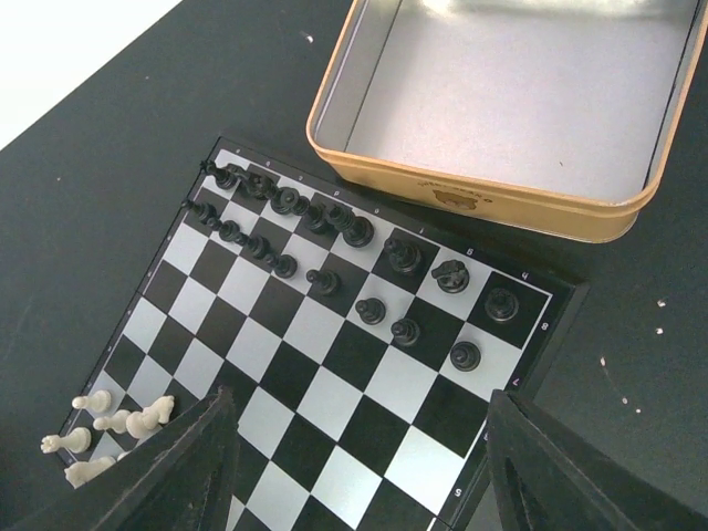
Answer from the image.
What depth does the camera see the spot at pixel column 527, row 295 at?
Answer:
0.226 m
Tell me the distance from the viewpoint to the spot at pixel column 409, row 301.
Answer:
0.249 m
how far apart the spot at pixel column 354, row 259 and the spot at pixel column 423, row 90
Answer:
0.127 m
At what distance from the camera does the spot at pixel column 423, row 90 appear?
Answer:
0.293 m
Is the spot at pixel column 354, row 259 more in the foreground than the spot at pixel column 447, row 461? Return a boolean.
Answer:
False
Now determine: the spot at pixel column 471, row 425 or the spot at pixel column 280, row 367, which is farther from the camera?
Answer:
The spot at pixel column 280, row 367
